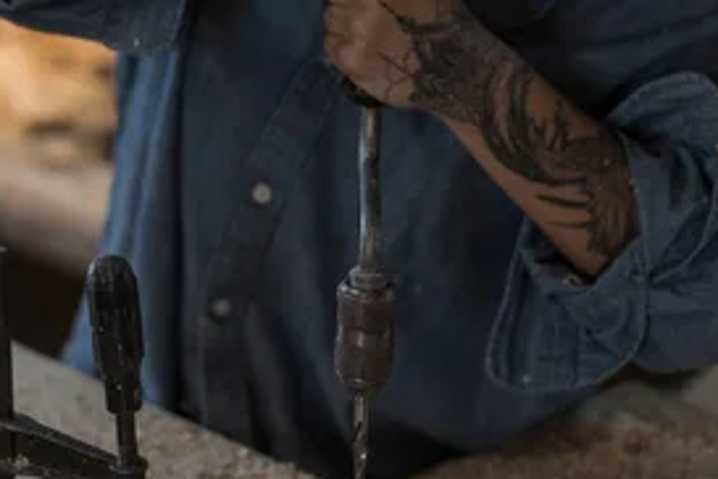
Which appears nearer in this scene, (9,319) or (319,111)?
(9,319)

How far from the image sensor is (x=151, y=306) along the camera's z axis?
1.83m

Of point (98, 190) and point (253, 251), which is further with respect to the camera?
point (98, 190)

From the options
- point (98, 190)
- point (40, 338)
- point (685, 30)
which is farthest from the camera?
point (40, 338)

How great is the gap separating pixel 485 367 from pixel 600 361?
0.37ft

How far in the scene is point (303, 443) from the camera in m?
1.84

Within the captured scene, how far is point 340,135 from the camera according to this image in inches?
68.0

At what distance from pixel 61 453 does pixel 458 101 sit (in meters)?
0.43

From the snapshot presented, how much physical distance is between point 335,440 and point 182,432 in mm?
200

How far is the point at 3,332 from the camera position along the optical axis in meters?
1.43

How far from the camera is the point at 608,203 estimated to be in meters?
1.62

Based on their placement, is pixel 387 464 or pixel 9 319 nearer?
pixel 9 319

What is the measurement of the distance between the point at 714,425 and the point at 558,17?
0.42m

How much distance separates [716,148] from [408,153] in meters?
0.28

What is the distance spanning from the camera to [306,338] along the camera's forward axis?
1.79m

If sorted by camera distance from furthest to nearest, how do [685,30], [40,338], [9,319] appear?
[40,338] > [685,30] > [9,319]

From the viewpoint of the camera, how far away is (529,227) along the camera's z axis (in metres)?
1.69

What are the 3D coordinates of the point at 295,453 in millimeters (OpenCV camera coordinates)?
(-61, 207, 1836)

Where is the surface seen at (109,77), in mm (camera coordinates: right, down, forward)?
(-468, -303, 3529)

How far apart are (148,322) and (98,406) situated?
0.15 m

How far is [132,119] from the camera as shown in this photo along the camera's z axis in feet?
6.11

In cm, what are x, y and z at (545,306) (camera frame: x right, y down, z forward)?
(17, 6, 171)

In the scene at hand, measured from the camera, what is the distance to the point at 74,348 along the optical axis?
2.01m
